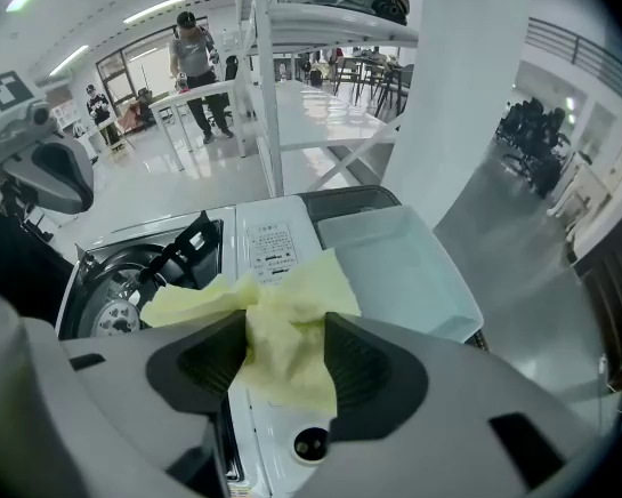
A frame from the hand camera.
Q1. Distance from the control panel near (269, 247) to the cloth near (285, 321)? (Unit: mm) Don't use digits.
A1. Sixty-eight millimetres

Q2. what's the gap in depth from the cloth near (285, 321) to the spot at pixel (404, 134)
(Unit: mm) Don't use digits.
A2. Three hundred eighty-seven millimetres

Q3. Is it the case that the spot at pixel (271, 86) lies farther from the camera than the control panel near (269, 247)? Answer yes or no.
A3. Yes

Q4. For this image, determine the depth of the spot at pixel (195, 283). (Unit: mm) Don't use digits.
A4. One hundred twenty-three millimetres

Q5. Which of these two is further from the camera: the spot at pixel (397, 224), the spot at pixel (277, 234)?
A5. The spot at pixel (397, 224)

